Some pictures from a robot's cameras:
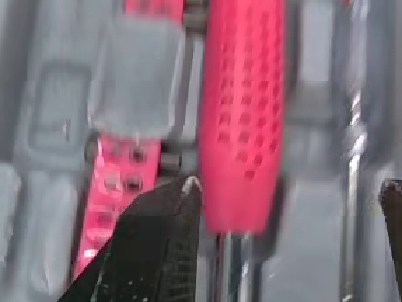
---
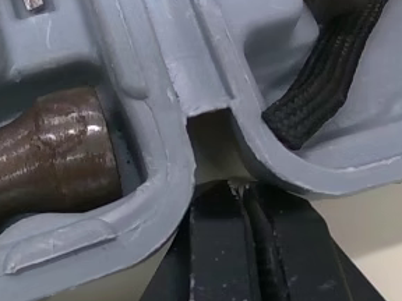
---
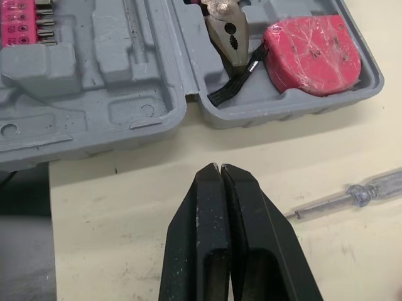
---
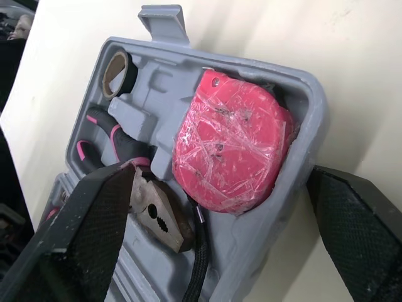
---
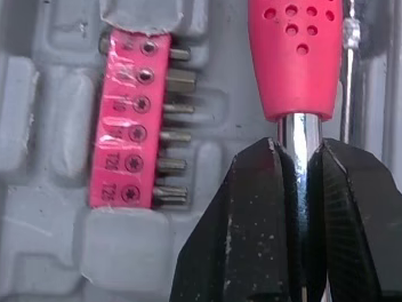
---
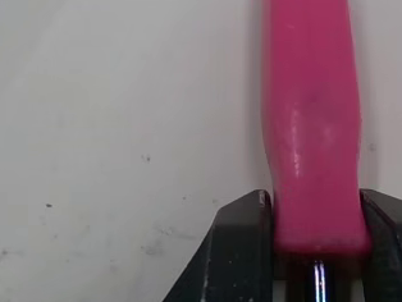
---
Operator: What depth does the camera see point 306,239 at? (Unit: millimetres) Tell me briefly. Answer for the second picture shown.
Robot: It's about 76 mm away.
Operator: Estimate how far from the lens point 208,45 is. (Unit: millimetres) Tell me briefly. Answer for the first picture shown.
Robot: Approximately 148 mm.
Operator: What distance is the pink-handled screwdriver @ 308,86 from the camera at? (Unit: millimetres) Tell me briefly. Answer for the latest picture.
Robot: It's about 97 mm away.
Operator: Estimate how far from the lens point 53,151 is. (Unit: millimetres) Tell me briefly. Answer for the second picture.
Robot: Approximately 81 mm.
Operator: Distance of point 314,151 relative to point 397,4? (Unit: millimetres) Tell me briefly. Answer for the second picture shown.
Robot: About 42 mm apart.
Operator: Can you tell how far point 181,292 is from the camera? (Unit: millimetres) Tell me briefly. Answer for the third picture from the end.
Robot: About 114 mm from the camera.
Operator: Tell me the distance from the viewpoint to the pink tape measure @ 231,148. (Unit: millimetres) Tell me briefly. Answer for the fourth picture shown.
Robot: Maybe 91 mm.
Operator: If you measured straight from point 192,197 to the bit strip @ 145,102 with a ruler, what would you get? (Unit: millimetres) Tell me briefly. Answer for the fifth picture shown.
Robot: Estimated: 29 mm.
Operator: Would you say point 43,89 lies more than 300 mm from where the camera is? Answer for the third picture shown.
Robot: Nope.
